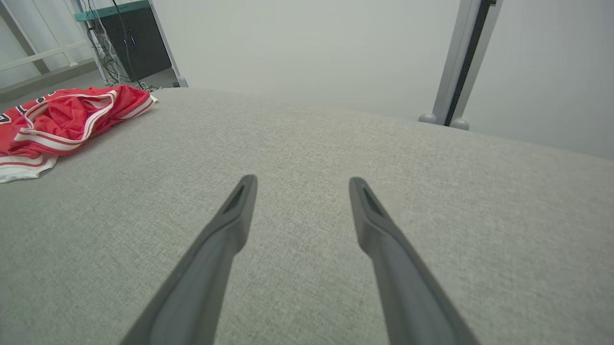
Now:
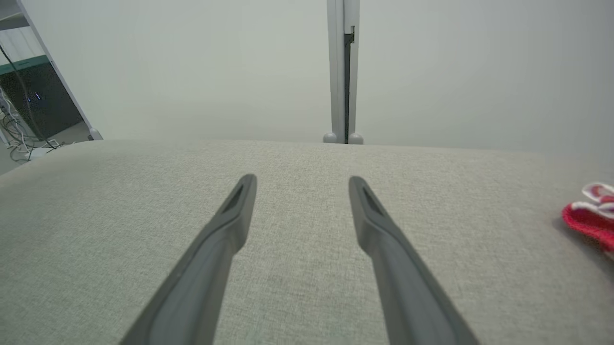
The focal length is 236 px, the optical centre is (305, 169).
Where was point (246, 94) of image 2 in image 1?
[341, 57]
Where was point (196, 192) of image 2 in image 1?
[309, 160]
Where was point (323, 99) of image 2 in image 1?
[432, 73]
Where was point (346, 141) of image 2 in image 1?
[446, 125]
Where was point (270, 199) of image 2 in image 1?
[400, 186]
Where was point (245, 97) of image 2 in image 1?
[339, 61]
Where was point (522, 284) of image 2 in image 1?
out of view
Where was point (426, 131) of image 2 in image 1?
[556, 131]
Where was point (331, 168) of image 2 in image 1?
[471, 162]
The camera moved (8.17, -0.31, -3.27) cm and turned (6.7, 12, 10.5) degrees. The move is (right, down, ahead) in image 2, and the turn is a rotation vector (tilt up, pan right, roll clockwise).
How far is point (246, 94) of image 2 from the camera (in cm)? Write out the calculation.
Match in image 1: (341, 57)
Lens distortion: small
Corrected for the turn = (341, 57) rotated by (-6.7, -12, -10.5) degrees = (273, 89)
Disparity in x = 273 − 246 = 27 px
Pixels from centre = 273 − 305 = -32 px
Depth = (focal length × move right − pixels from centre × move ahead) ÷ disparity = (236 × 8.17 − (-32) × (-3.27)) ÷ 27 = (1928.12 − 104.64) ÷ 27 = 1823.48 ÷ 27 = 67.5 cm
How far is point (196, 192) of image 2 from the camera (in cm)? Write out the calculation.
Match in image 1: (309, 160)
Lens distortion: small
Corrected for the turn = (309, 160) rotated by (-6.7, -12, -10.5) degrees = (260, 192)
Disparity in x = 260 − 196 = 64 px
Pixels from centre = 260 − 305 = -45 px
Depth = (focal length × move right − pixels from centre × move ahead) ÷ disparity = (236 × 8.17 − (-45) × (-3.27)) ÷ 64 = (1928.12 − 147.15) ÷ 64 = 1780.97 ÷ 64 = 27.8 cm
